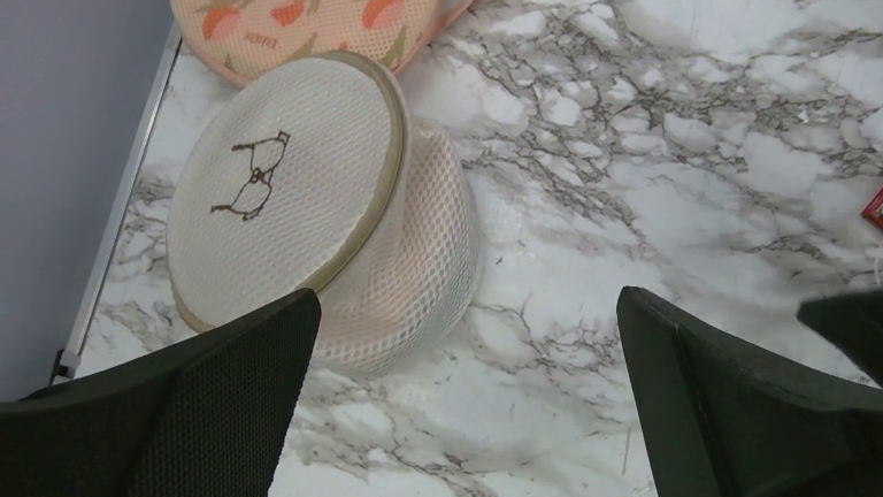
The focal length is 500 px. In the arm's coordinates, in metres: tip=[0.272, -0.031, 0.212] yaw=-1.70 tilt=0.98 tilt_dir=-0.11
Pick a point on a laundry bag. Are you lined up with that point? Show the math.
Laundry bag: at (288, 200)
Where the gripper would land, going straight down: (487, 290)
Error right in the image: about -0.096 m
Error up in the image: about 0.046 m
Image right, in the arm's axes = (cos(yaw), sin(yaw)) = (cos(-1.70), sin(-1.70)) = (-0.129, -0.992)
Image up, in the arm's axes = (-sin(yaw), cos(yaw)) = (0.992, -0.129)
Move = error right * image right + error up * image up = -0.096 * (-0.129, -0.992) + 0.046 * (0.992, -0.129) = (0.058, 0.089) m
New position = tip + move = (0.272, -0.031) + (0.058, 0.089) = (0.330, 0.058) m
Distance to move = sqrt(0.058^2 + 0.089^2) = 0.106 m
Lined up (within 0.02 m)? 0.106 >= 0.02, so no
